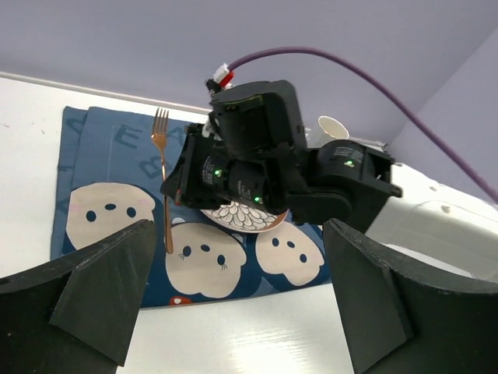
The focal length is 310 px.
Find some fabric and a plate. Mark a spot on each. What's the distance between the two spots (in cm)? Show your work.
Fabric: pixel (110, 178), depth ≈ 50.4 cm
Plate: pixel (237, 217), depth ≈ 54.9 cm
Offset in the image plane ≈ 22.1 cm
Depth offset = 54.9 - 50.4 = 4.5 cm
Distance = √(offset in the image plane² + depth offset²) = √(22.1² + 4.5²) = 22.6 cm
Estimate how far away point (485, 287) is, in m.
0.065
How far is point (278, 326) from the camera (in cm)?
45.1
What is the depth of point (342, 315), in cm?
12.4
